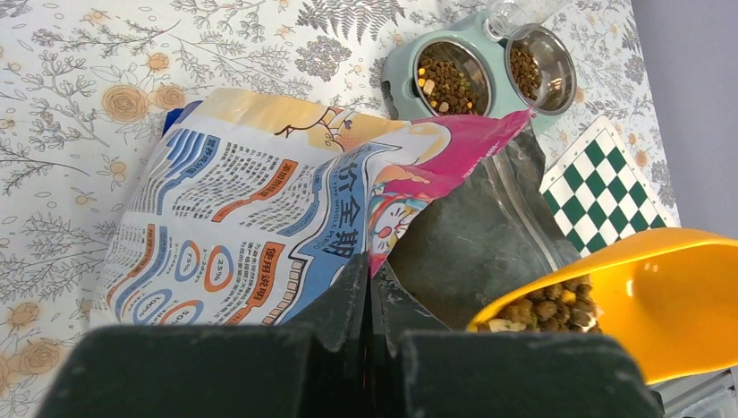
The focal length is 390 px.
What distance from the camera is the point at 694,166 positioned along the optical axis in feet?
2.26

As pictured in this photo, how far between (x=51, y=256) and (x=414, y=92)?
0.40 meters

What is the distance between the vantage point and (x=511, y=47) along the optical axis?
0.54 m

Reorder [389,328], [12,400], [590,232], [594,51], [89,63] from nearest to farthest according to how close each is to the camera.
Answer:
[389,328]
[12,400]
[89,63]
[590,232]
[594,51]

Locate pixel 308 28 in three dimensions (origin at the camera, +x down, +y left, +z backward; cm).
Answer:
(-22.0, 7.4, -47.1)

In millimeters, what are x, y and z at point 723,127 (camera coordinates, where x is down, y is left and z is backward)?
(-140, -611, -650)

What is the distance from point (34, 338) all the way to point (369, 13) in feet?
1.64

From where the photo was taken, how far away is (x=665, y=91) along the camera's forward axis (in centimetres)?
71.9

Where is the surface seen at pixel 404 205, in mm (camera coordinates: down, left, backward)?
(-1, -14, -145)

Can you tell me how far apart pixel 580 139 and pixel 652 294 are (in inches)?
20.92

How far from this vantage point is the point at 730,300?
0.478 feet

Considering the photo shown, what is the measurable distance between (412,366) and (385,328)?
0.155ft

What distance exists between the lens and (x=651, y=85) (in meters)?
0.74

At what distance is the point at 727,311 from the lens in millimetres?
147

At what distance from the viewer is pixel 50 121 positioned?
14.11 inches

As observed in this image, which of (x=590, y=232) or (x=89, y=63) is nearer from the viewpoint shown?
(x=89, y=63)

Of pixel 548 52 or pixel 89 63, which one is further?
pixel 548 52

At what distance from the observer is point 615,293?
17.0 cm

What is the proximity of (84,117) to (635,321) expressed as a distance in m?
0.46

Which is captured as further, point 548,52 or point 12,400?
point 548,52

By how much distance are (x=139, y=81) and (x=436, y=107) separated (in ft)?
1.09

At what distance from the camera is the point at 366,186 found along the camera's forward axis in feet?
0.53

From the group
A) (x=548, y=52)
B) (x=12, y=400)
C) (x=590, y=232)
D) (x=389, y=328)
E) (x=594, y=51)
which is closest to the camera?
(x=389, y=328)
